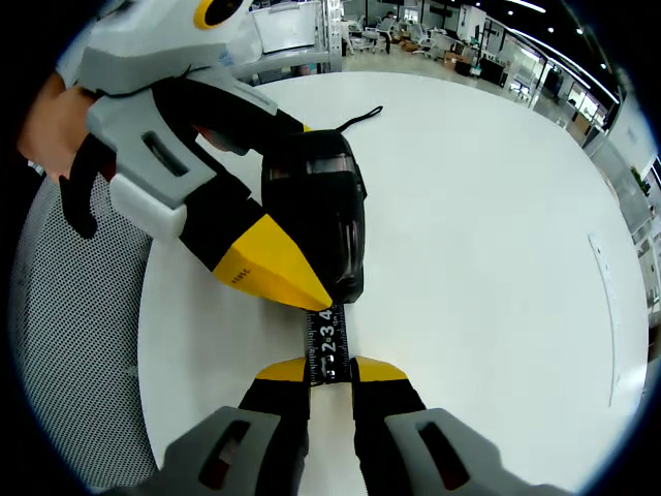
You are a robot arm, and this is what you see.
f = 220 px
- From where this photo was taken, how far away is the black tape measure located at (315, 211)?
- The camera is 8.9 cm from the black tape measure located at (315, 211).
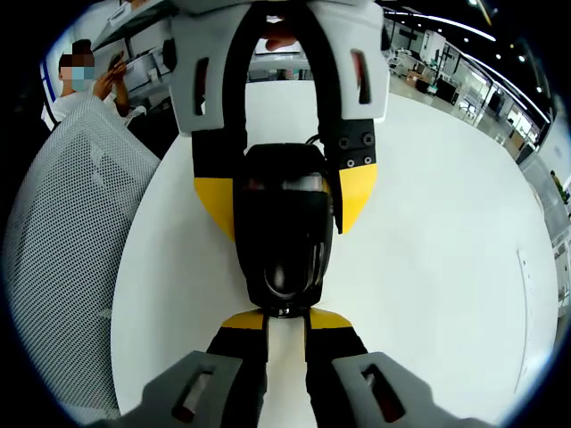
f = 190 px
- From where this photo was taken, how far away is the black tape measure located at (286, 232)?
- The camera is 8.0 cm from the black tape measure located at (286, 232).
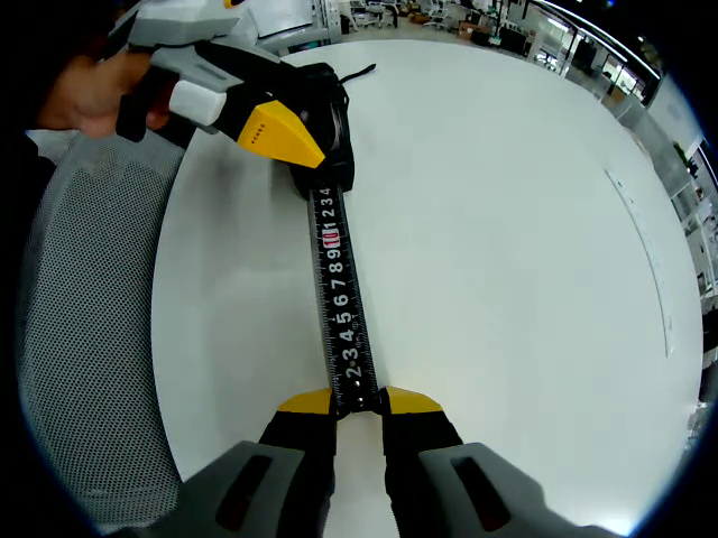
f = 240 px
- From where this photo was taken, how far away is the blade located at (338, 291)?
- The camera is 12.7 cm from the blade located at (338, 291).
